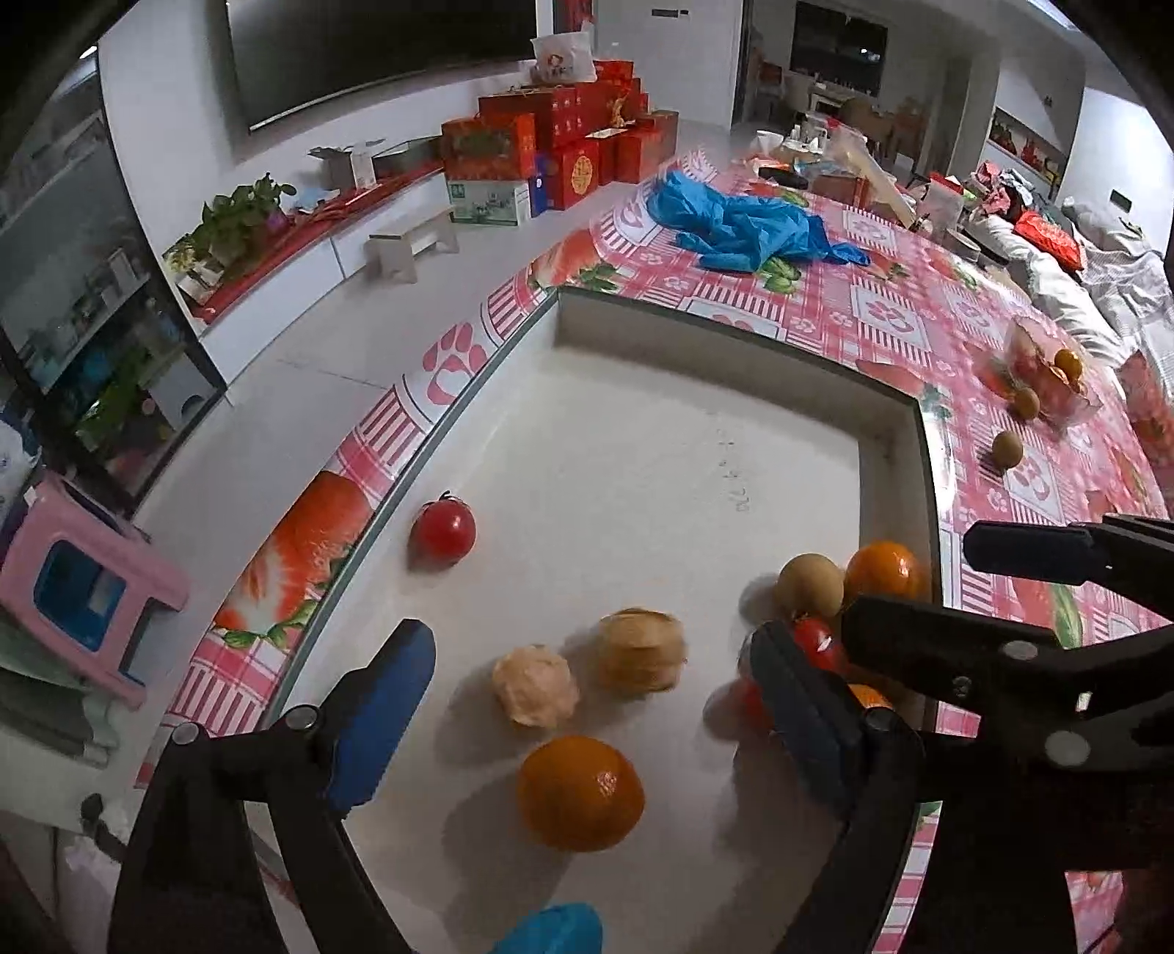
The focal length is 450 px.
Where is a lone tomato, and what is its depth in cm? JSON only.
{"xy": [442, 530], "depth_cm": 16.5}
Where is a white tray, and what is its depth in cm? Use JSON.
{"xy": [646, 412], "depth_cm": 22.2}
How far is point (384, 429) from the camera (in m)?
0.185
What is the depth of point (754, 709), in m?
0.135
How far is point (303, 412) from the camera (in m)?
1.000
